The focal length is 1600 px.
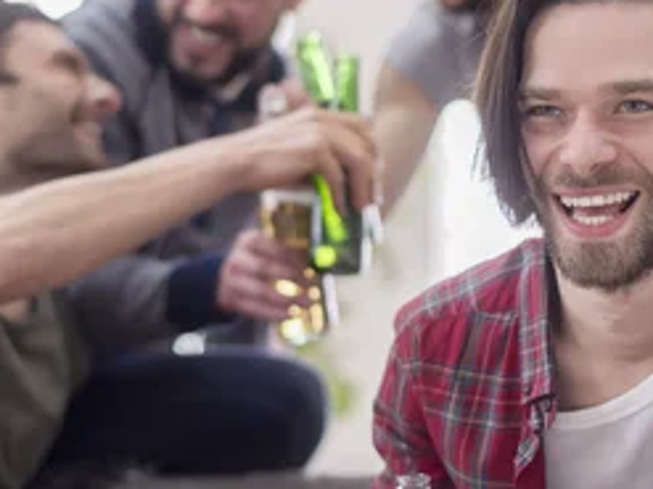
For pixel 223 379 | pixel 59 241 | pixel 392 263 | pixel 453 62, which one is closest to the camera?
pixel 59 241

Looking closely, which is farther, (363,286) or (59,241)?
(363,286)

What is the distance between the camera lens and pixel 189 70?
2584mm

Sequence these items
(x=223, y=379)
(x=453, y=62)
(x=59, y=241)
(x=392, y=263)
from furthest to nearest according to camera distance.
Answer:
(x=392, y=263) > (x=453, y=62) > (x=223, y=379) > (x=59, y=241)

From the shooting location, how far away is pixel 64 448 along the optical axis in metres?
2.07

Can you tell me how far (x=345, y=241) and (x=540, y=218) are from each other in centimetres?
56

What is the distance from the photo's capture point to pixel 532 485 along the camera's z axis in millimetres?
1481

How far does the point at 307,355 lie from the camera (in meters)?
4.19

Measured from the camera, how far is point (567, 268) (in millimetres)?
1501

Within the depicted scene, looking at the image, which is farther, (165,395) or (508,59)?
(165,395)

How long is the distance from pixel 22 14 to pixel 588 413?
3.63 feet

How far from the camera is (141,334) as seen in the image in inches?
86.8

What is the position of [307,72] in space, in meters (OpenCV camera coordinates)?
(-0.03, -0.24, 2.21)

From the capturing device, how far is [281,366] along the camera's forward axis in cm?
219

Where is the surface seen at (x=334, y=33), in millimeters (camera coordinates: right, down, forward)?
(22, -575, 4355)

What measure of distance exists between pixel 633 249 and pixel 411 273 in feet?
9.16

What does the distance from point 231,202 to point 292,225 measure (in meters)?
0.52

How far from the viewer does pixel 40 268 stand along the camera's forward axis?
177 centimetres

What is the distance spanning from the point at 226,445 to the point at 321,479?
0.45ft

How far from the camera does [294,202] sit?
2049 mm

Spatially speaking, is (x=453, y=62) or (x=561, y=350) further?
(x=453, y=62)

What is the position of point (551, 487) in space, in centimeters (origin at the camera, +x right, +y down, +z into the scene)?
(21, 23, 151)

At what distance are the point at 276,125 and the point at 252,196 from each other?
76 cm
